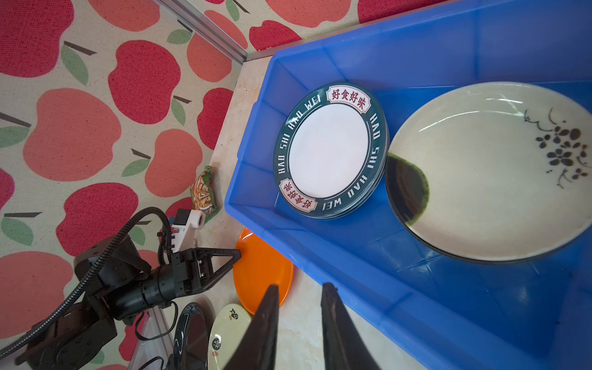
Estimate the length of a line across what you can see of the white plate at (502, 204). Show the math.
Real size ≈ 14.6 cm
Edge pixels: (489, 82), (489, 261)
Size in pixels = 261 - 82 = 179 px
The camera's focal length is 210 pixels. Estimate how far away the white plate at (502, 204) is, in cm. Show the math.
Distance = focal length · real size / size in pixels = 210 · 14.6 / 179 = 17.1 cm
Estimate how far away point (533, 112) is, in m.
0.175
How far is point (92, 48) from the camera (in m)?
0.441
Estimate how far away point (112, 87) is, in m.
0.476
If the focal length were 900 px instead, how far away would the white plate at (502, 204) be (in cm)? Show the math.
Distance = focal length · real size / size in pixels = 900 · 14.6 / 179 = 73.4 cm
